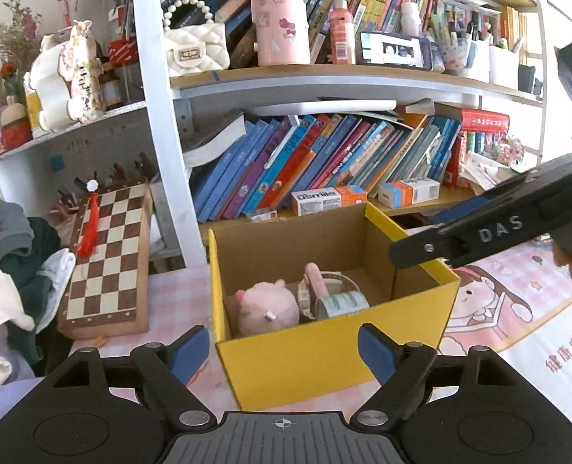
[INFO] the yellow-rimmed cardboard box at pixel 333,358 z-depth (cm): 26.0
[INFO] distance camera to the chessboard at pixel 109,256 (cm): 41.8
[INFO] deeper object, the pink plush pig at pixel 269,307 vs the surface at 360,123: surface at 360,123
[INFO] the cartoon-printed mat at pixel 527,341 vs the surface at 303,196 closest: cartoon-printed mat at pixel 527,341
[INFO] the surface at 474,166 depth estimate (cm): 64.1
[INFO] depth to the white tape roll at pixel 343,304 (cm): 30.1
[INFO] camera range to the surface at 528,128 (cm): 63.6
